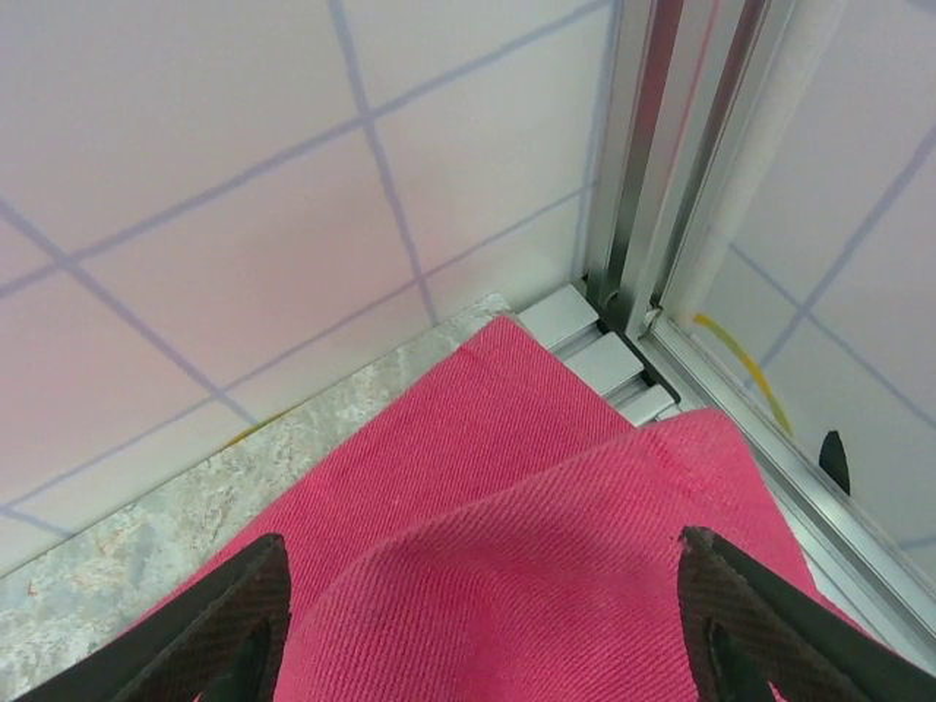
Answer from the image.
Straight-line range from the fingertips to the aluminium frame post at (658, 163): 14.7 cm.
Measured from the fingertips, the pants at (481, 452) is 9.7 cm away.
